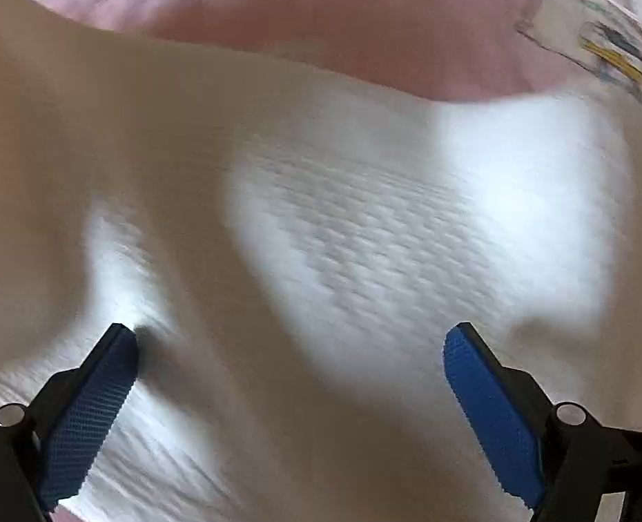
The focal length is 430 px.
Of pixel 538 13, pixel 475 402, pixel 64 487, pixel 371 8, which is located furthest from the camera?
pixel 538 13

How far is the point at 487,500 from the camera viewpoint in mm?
113

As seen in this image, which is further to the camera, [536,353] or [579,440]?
[536,353]

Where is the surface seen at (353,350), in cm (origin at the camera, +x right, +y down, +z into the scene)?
(1.0, 2.7, 12.4)

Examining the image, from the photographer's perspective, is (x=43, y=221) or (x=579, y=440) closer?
(x=579, y=440)

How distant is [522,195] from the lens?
14.7 cm

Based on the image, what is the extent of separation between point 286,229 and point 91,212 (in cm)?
6.4

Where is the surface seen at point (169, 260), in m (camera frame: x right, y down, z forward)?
(-0.045, 0.001, 0.121)

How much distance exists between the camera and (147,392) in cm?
11.3

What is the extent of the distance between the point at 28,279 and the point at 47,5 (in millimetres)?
170

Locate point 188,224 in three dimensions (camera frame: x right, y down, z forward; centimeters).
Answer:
(-4.1, -1.1, 12.6)

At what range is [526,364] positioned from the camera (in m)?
0.13

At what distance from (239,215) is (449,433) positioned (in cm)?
9.5

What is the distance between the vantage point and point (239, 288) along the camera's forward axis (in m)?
0.12

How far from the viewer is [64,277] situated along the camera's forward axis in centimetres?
11.8

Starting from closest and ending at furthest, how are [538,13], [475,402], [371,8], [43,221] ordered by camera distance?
[475,402], [43,221], [371,8], [538,13]

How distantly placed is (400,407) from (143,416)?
2.98 inches

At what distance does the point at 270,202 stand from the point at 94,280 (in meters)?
0.06

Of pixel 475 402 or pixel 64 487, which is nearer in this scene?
pixel 64 487

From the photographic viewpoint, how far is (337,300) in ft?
0.41

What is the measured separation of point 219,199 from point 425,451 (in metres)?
0.10

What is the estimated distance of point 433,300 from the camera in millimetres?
131

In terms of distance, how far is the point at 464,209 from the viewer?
14.5cm
